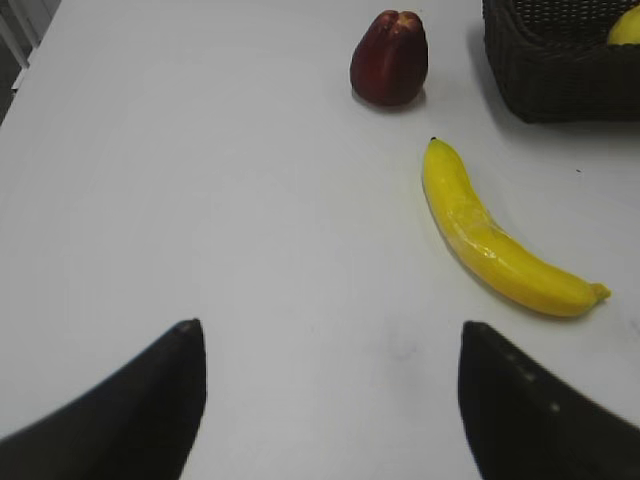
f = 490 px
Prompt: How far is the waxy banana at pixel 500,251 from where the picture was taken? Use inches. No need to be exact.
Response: Depth: 15 inches.

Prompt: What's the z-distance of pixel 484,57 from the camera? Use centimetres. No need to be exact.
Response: Roughly 59 centimetres from the viewpoint.

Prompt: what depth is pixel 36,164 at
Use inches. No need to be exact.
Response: Maybe 19 inches.

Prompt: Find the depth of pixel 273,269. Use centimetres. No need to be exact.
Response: Approximately 41 centimetres.

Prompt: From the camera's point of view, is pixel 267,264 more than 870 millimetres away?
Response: no

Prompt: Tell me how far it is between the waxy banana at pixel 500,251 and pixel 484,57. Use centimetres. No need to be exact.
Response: Around 31 centimetres.

